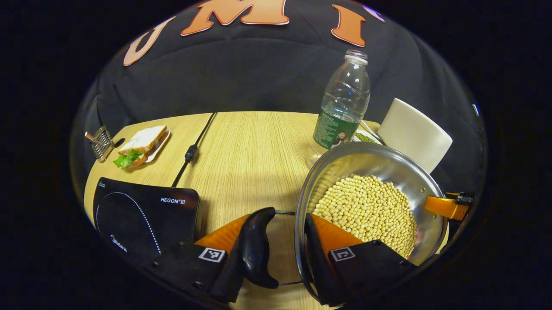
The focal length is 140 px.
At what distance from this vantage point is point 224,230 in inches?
3.56

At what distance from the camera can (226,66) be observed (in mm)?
281

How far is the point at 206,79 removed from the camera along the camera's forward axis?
304mm

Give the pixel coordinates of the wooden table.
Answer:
[246,146]

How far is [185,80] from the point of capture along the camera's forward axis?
294 mm

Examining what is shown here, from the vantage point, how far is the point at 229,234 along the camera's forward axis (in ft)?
0.285

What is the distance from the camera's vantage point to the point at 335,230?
85 mm

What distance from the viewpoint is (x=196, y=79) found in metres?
0.298

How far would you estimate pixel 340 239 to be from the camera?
0.072m
